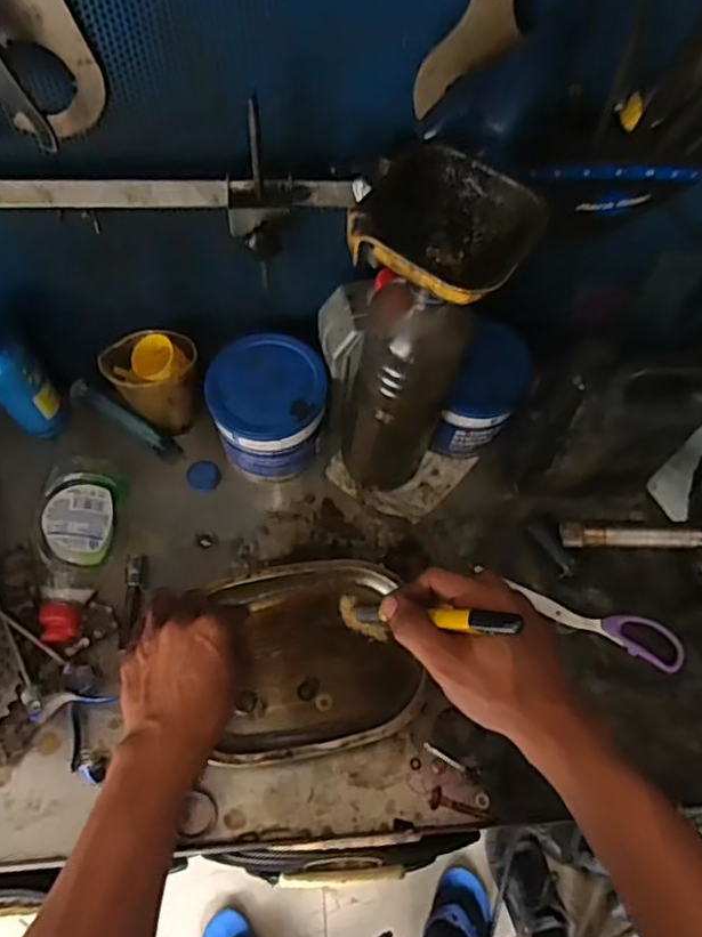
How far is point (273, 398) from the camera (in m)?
0.602
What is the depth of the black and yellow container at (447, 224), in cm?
42.2
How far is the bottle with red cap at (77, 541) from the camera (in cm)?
61.2
